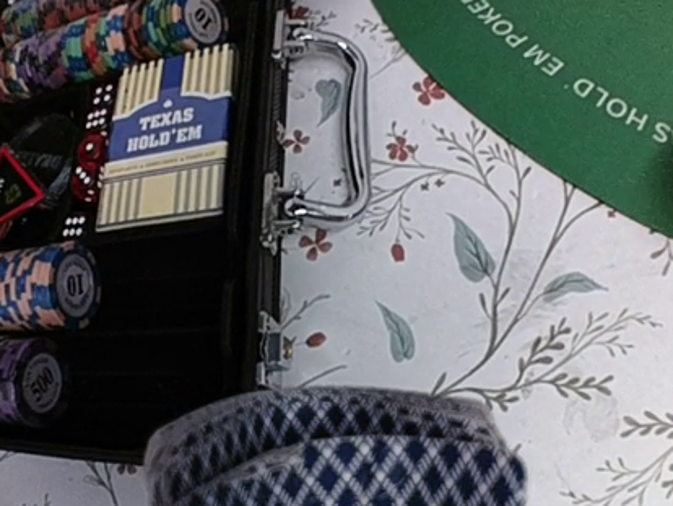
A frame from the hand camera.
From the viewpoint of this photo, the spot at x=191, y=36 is 26.3 cm away.
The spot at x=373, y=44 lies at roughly 27.3 cm from the camera.
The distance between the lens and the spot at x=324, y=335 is 22.3 cm.
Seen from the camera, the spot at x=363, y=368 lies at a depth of 21.5 cm.
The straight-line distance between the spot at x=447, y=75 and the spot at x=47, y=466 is 26.9 cm.
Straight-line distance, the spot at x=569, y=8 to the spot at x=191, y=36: 19.6 cm.
